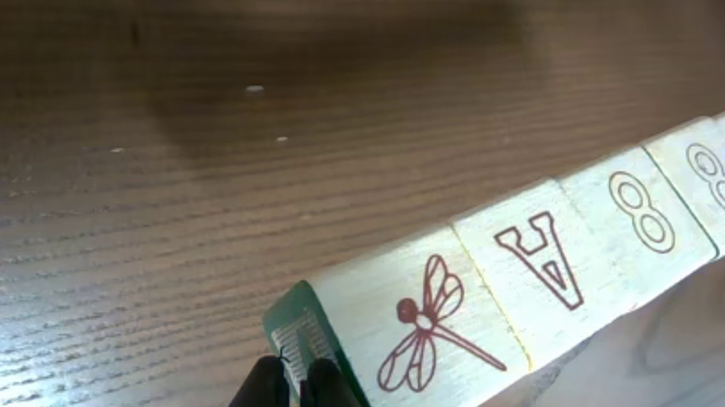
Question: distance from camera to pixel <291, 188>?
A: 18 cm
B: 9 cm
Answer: A: 18 cm

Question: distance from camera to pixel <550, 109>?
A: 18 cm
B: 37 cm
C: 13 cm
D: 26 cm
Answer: D: 26 cm

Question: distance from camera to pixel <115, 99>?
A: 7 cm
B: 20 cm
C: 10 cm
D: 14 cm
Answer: D: 14 cm

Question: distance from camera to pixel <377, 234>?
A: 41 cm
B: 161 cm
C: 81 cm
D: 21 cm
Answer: D: 21 cm

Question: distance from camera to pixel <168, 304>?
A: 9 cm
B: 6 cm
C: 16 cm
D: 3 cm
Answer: C: 16 cm

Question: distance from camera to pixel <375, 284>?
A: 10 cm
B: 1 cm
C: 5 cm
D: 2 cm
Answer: A: 10 cm

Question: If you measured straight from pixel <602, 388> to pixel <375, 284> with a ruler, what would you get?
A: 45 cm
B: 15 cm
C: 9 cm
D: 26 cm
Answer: D: 26 cm

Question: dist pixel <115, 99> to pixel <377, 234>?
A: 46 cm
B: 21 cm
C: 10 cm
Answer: C: 10 cm

